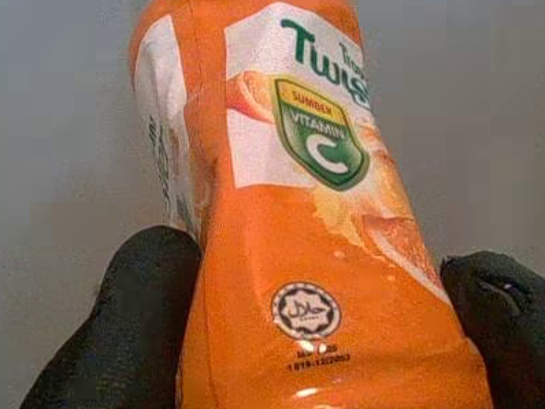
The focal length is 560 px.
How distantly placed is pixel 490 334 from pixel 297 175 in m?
0.04

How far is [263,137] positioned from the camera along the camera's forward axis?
9.0cm

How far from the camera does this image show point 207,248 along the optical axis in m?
0.08

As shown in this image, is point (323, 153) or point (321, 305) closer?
point (321, 305)

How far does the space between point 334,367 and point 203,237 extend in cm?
3.4

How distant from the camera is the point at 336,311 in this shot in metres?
0.07

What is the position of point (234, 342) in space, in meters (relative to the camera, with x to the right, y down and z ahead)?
(-0.005, 0.017, 0.068)

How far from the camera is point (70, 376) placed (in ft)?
0.21

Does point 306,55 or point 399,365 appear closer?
point 399,365

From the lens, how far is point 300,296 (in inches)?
2.81

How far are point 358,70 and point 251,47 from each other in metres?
0.03

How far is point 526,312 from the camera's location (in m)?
0.07

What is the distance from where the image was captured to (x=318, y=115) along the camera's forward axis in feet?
0.32

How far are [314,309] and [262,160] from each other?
27 mm

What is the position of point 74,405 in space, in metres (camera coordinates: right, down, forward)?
(-0.022, 0.022, 0.060)

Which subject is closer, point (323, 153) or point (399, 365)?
point (399, 365)

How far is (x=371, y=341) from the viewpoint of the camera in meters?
0.07

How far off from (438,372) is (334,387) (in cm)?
1.5

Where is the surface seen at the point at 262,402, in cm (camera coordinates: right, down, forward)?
(-0.1, 2.3, 6.3)

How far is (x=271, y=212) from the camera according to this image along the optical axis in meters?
0.08

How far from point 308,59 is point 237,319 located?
56 mm
